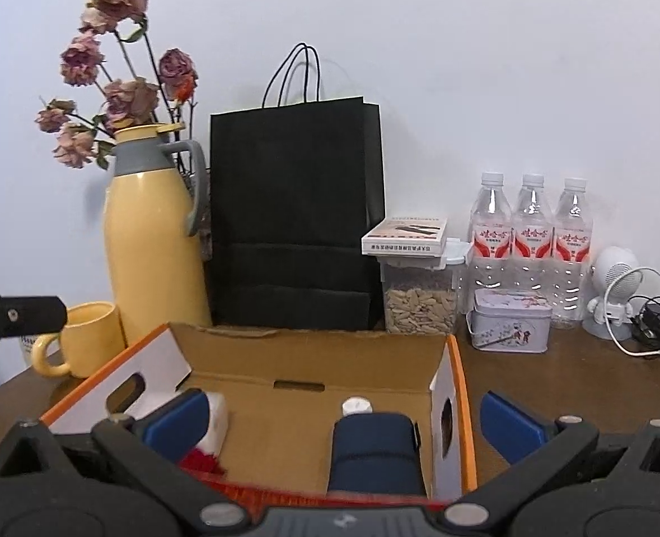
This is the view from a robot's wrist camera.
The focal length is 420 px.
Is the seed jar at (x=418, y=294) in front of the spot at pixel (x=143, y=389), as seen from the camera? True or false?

false

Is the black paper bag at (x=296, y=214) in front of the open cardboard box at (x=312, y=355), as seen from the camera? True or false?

false

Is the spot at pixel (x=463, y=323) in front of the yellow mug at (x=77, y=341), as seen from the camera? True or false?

false

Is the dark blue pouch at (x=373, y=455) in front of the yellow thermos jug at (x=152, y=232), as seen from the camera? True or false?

true

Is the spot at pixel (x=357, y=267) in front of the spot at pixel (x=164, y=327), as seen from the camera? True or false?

false

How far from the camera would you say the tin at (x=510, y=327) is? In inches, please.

roughly 19.5 inches

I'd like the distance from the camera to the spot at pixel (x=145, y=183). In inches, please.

roughly 19.7 inches

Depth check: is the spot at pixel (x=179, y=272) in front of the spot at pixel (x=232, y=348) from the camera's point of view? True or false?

false

